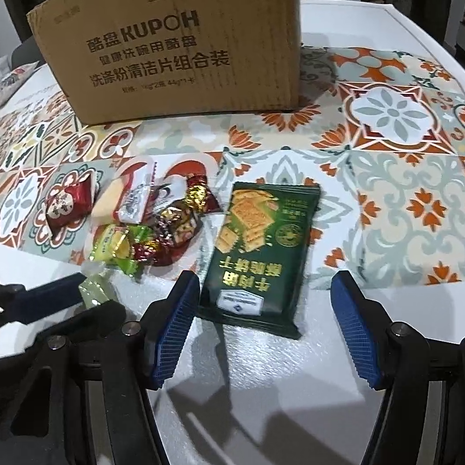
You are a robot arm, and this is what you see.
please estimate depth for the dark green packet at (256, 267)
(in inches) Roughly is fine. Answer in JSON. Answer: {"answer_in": 5}
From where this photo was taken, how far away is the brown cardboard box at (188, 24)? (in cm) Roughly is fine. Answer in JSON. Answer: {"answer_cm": 15}
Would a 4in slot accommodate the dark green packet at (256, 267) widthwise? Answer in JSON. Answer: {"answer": true}
